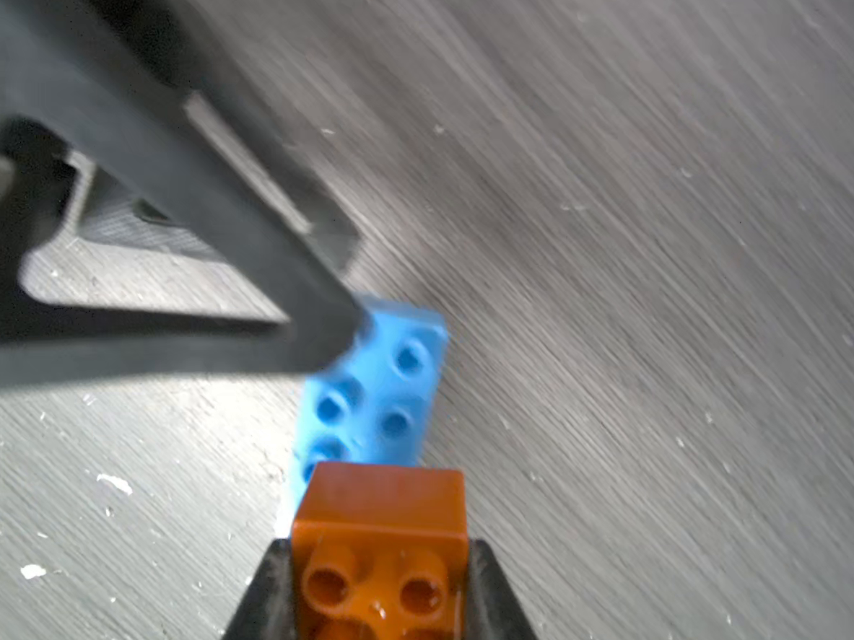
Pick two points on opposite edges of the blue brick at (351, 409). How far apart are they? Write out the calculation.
True size ≈ 3.2 cm
Edges: (302, 397), (426, 428)
Size in pixels = √((426 − 302)² + (428 − 397)²) = 128 px
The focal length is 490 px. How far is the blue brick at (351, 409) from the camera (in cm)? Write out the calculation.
Depth = focal length × true size ÷ size in pixels = 490 × 3.2 ÷ 128 = 12.2 cm
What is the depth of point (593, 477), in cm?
20.1
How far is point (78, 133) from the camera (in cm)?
6.8
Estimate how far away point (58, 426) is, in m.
0.210
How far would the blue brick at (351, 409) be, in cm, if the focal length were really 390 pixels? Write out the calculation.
Depth = focal length × true size ÷ size in pixels = 390 × 3.2 ÷ 128 = 9.8 cm
